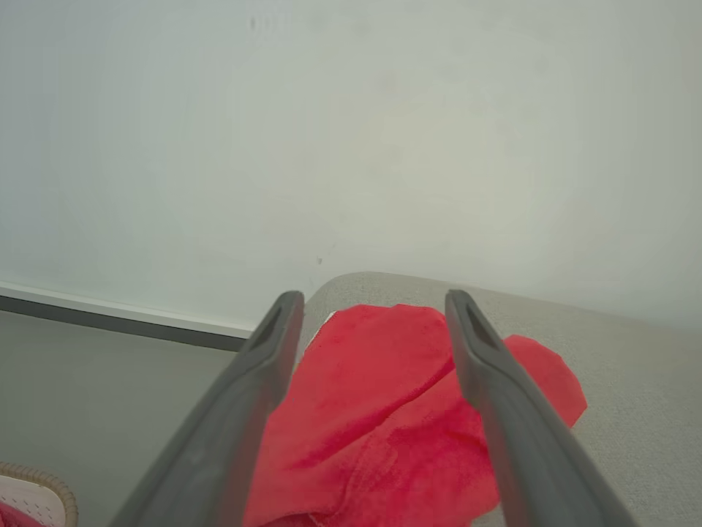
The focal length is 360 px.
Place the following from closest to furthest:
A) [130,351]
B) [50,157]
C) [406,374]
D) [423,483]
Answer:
[423,483] → [406,374] → [50,157] → [130,351]

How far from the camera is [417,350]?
27.9 centimetres

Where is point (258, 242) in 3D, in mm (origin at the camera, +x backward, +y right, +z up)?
(-655, -158, 36)

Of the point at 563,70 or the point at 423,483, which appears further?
the point at 563,70

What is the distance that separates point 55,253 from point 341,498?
0.74 meters

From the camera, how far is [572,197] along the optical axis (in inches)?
22.52

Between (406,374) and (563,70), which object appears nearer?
(406,374)

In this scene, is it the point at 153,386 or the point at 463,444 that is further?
the point at 153,386

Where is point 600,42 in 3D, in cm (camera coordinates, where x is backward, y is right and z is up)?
(-47.1, 33.7, 30.1)

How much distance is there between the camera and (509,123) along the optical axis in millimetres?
533

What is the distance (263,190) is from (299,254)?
122mm

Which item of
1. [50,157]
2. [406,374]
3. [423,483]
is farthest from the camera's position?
[50,157]

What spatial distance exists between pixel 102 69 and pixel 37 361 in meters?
0.49

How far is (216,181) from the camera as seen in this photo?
0.61 m

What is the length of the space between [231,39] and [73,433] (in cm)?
61.7

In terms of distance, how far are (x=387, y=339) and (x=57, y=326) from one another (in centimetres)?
73.2

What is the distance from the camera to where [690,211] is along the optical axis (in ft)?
1.83

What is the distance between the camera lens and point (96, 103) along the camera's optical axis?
57.0 centimetres

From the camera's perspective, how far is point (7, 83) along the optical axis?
1.852ft

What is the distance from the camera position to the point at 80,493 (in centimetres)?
49.0

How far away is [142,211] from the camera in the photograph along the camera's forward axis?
64.3 centimetres

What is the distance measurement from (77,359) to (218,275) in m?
0.29

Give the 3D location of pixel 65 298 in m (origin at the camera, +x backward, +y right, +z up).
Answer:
(-0.724, -0.538, -0.067)
